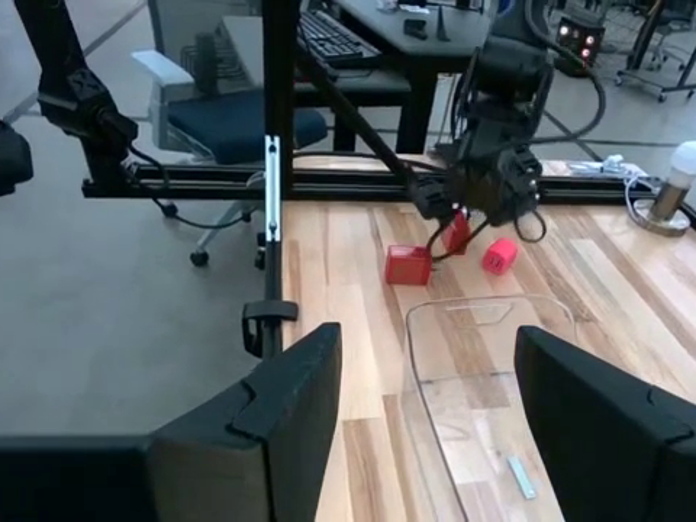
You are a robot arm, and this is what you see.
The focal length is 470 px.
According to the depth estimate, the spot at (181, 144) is 1.806 m from the camera.
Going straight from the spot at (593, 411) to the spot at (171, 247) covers 2.187 m.
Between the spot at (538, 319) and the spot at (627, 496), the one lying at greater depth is the spot at (538, 319).
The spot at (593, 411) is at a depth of 0.070 m.
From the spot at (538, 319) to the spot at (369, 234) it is 0.273 m.
